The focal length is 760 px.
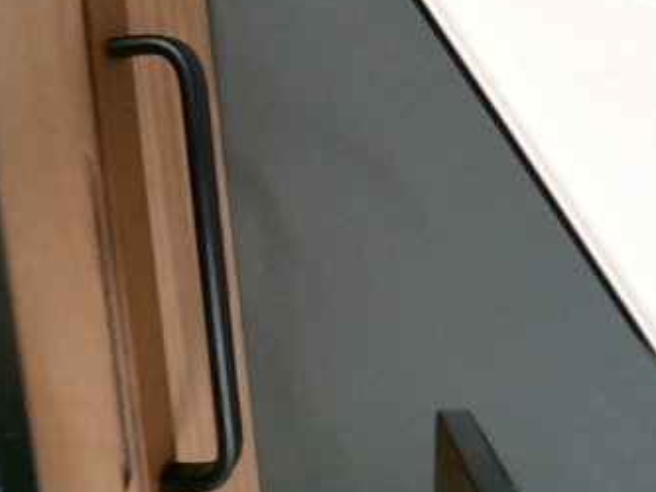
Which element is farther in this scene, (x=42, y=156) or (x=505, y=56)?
(x=505, y=56)

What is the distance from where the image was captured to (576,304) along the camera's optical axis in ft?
1.29

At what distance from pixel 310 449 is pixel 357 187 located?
0.488ft

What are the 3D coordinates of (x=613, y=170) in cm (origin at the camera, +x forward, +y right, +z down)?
(37.6, 13.6, -3.7)

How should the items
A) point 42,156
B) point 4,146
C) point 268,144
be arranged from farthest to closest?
1. point 268,144
2. point 42,156
3. point 4,146

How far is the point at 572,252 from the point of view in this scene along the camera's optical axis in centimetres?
38.8

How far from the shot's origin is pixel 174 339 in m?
0.29

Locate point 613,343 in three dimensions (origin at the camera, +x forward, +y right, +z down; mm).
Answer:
(395, 139, 47)

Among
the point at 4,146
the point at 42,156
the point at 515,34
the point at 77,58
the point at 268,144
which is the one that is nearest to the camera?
the point at 4,146

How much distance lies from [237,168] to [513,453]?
0.21 m

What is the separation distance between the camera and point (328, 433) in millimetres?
428

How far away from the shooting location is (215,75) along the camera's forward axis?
0.39m

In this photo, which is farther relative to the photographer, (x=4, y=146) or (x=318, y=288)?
(x=318, y=288)

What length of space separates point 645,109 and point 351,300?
17.1 centimetres

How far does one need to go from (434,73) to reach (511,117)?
4.3 cm

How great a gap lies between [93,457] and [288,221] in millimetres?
201

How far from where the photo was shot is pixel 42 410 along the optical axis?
7.72 inches

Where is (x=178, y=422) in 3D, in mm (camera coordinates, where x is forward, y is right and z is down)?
(294, -58, 67)

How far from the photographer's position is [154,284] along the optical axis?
27.7cm

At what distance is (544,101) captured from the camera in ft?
1.22

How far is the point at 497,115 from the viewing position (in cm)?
37.7

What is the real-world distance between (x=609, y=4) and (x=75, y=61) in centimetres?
25.5

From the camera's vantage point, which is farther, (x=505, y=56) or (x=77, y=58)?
(x=505, y=56)
